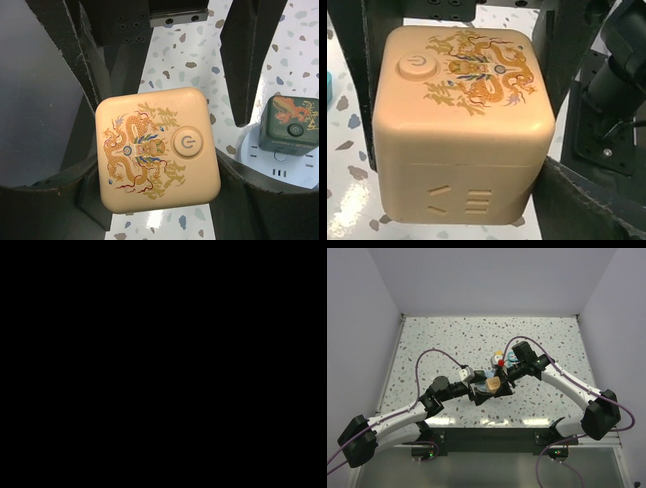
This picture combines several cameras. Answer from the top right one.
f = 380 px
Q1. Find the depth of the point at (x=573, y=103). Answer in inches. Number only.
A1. 19.0

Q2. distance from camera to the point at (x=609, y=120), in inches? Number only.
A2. 18.3

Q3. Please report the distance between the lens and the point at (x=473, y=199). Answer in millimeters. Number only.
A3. 136

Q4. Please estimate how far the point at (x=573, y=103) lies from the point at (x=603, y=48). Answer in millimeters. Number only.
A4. 140

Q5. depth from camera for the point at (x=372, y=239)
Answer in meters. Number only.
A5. 0.315

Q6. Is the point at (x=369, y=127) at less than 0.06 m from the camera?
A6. Nope

